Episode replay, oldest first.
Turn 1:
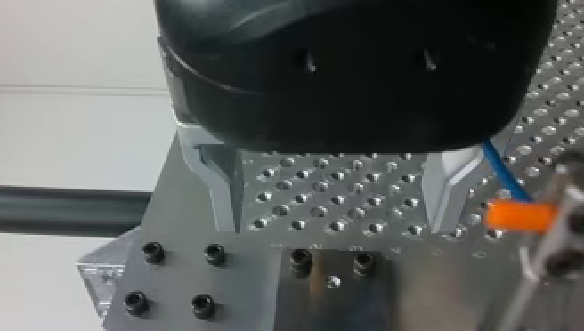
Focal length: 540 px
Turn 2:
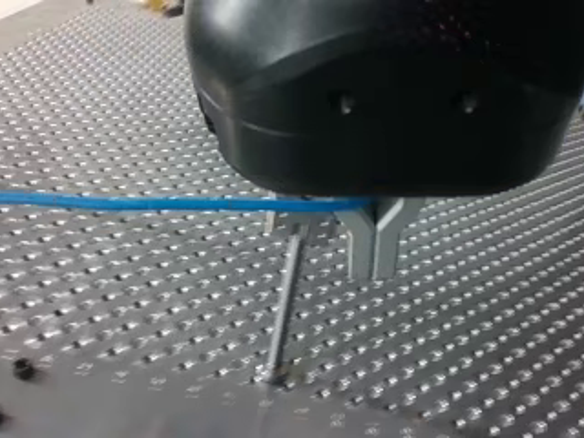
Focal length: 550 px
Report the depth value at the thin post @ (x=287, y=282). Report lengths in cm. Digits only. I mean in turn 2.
28.3

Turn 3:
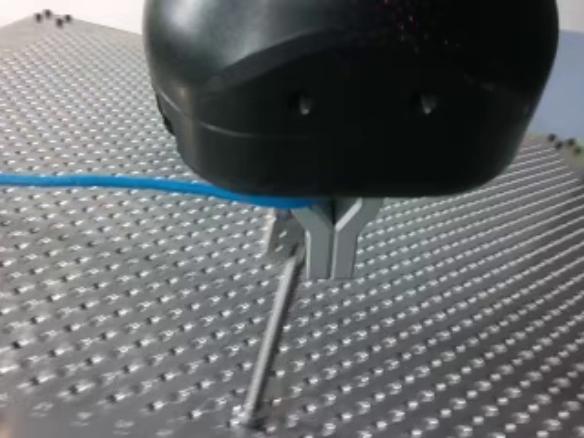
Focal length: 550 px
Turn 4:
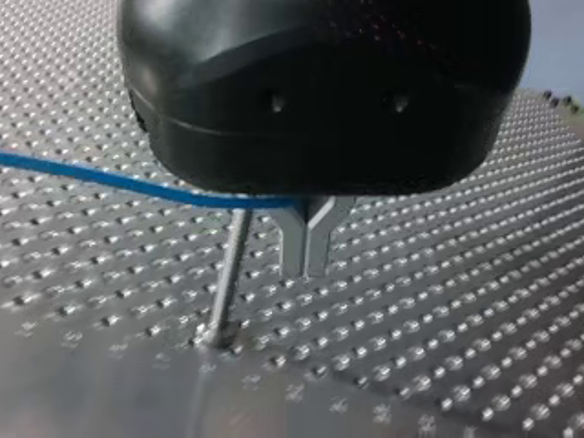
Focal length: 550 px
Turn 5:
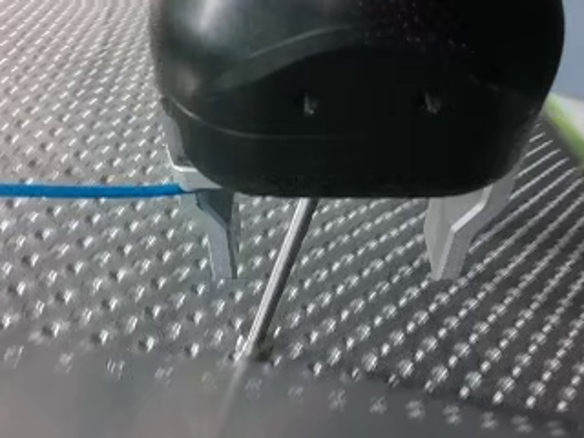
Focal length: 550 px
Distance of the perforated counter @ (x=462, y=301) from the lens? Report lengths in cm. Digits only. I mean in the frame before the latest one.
34.0

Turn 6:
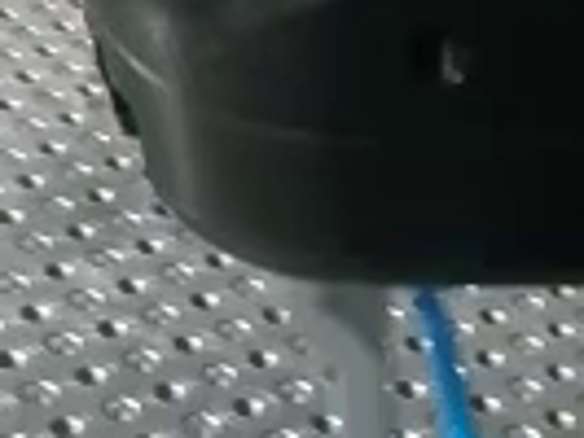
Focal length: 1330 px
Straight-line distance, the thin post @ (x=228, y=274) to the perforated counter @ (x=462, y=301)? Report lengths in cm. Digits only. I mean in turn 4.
16.6

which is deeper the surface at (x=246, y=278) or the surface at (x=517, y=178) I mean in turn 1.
surface at (x=517, y=178)

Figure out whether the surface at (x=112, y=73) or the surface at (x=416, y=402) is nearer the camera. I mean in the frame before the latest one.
surface at (x=416, y=402)

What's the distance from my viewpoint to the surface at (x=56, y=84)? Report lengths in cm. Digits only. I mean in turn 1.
158.8

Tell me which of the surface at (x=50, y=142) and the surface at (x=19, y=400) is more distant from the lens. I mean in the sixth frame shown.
surface at (x=50, y=142)

